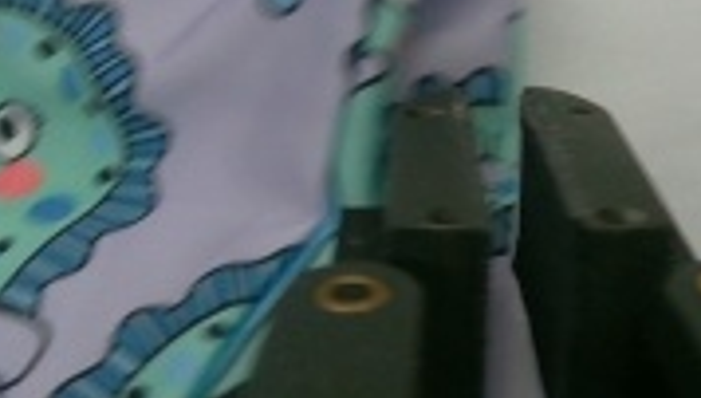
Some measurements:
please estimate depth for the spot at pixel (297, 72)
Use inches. 4.7 inches from the camera.
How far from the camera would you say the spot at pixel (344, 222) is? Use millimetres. Roughly 95 millimetres from the viewpoint.
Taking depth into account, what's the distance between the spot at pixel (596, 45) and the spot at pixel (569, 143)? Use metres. Close to 0.048 metres.
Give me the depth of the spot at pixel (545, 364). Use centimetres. Maybe 8.8 centimetres.
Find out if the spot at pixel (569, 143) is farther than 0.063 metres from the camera Yes
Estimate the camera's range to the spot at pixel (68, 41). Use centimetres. I'd estimate 12.7 centimetres.
